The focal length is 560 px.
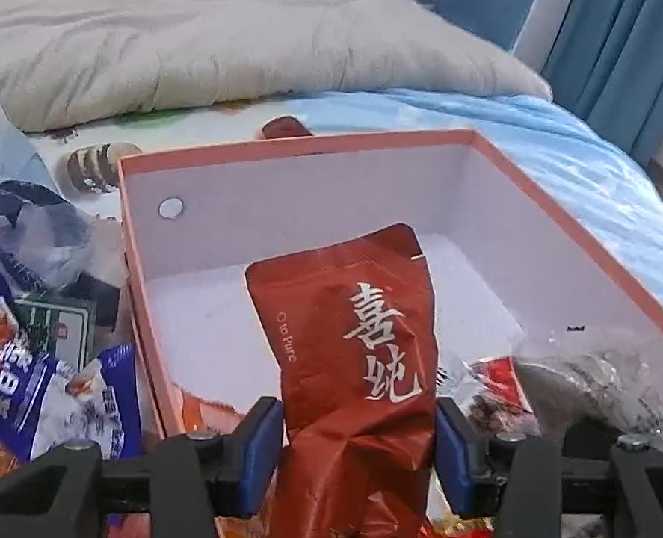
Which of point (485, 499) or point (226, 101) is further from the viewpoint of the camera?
point (226, 101)

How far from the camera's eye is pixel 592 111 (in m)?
2.054

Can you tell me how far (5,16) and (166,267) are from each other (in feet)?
1.498

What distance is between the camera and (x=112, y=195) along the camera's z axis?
50.2 centimetres

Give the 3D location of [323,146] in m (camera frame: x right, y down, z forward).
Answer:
(-0.007, -0.093, 0.418)

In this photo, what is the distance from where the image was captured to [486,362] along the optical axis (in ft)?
1.350

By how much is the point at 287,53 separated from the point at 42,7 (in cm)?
34.9

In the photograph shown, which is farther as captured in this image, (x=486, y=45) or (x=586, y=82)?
(x=586, y=82)

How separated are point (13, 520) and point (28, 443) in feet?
0.887

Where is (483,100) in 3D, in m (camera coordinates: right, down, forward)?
(0.225, -0.254, 0.792)

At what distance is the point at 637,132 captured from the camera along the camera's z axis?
196.2 centimetres

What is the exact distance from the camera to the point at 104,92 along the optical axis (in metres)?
0.578

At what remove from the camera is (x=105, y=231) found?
0.366 metres

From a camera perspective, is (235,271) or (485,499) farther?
(235,271)

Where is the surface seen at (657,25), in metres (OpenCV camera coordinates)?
(1.219, -0.936, 1.709)

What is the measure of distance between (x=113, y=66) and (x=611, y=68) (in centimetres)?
201.3

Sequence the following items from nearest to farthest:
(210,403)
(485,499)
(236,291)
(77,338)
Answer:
1. (485,499)
2. (210,403)
3. (77,338)
4. (236,291)

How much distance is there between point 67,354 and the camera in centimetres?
32.5

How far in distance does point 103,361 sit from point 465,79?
65.8 cm

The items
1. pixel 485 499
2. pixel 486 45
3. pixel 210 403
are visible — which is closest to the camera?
pixel 485 499

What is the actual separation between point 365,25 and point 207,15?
0.233 meters

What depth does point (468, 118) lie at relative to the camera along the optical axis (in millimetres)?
744

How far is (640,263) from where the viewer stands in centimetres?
57.1
